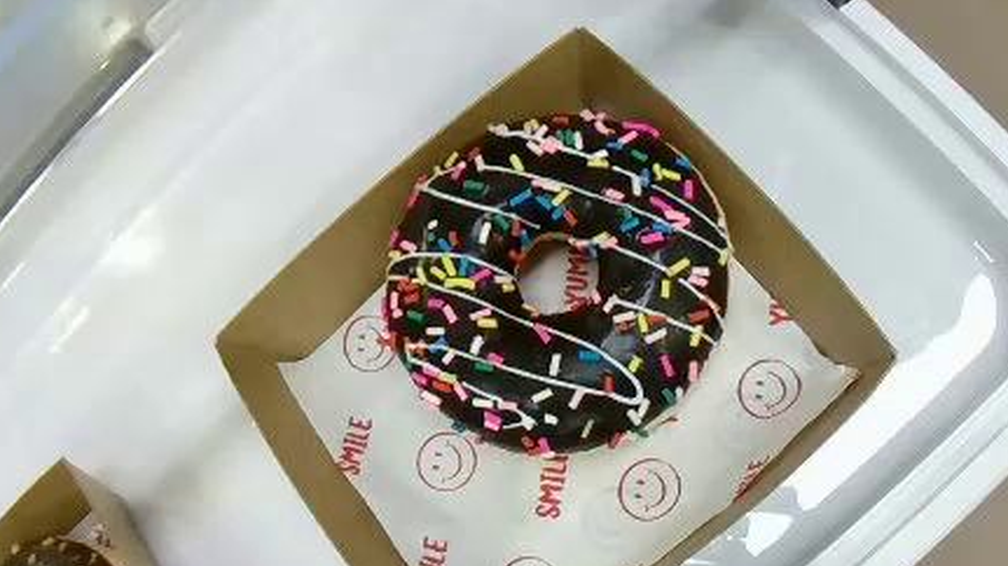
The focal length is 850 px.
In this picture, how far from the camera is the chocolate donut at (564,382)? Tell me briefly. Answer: Somewhere near 20.8 cm.
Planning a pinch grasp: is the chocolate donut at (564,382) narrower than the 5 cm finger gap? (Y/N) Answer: N
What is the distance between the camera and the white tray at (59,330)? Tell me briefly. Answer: Roughly 28.1 cm.
